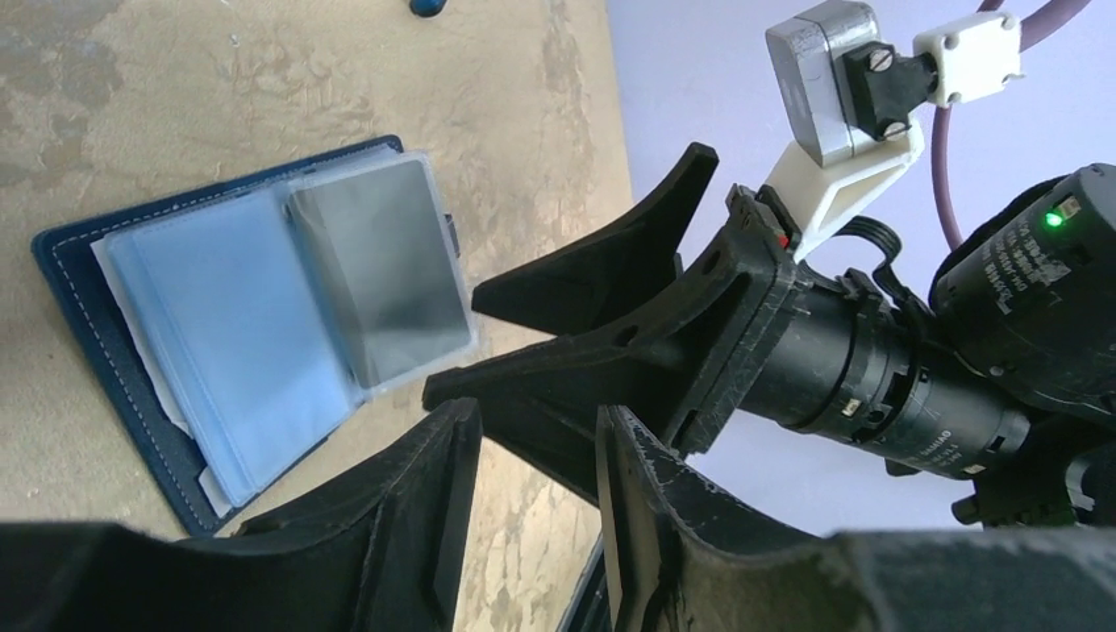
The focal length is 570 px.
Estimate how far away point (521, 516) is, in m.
0.39
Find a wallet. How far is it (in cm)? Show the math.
Pixel: (261, 292)
Edges: (107, 393), (444, 221)
Apparent size = sqrt((444 - 107)^2 + (393 - 221)^2) = 378 px
Real size ≈ 13.6 cm
Depth = focal length * real size / apparent size = 570 * 13.6 / 378 = 20.5 cm
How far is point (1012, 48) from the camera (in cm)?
14.7
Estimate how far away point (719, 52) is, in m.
0.58
